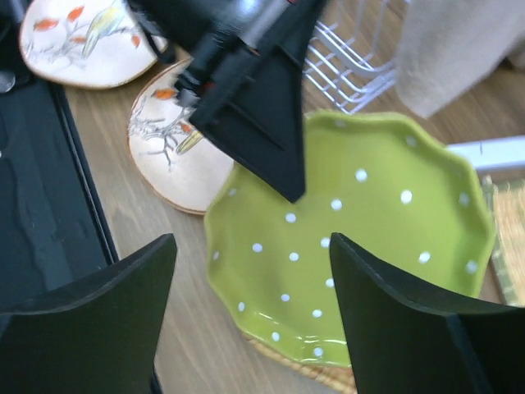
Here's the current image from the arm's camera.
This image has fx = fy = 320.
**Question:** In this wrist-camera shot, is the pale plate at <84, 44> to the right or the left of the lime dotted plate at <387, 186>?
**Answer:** left

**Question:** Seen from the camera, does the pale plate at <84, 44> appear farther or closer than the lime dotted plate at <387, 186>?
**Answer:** farther

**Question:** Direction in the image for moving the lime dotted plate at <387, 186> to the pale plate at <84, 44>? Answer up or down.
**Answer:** up

